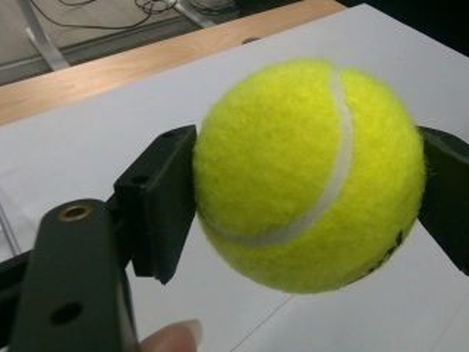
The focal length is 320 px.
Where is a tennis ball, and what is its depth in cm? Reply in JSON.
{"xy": [309, 165], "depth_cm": 7.7}
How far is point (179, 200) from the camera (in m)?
0.089
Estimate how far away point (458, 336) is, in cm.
23.1
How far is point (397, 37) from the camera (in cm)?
52.9
